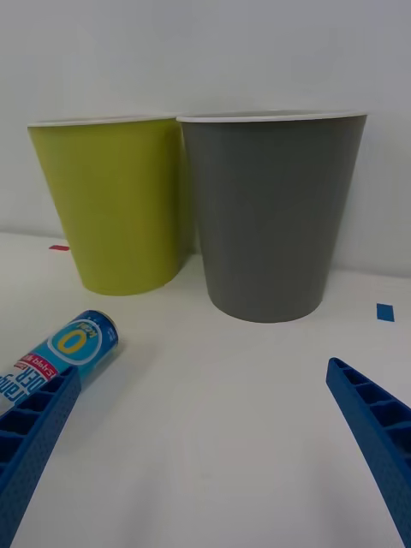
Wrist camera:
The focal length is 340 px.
1. Next, the distance between pixel (99, 301) and pixel (166, 234).
A) 27 cm B) 13 cm
B
2. Where along the depth axis is pixel (120, 359), counting from the camera?
A) 56 cm B) 36 cm
B
3. Which lies at a shorter distance from the camera: pixel (166, 234) or pixel (23, 144)?
A) pixel (23, 144) B) pixel (166, 234)
B
4. How far is pixel (99, 301) from me, looking through this camera?
A) 47 cm B) 31 cm
A
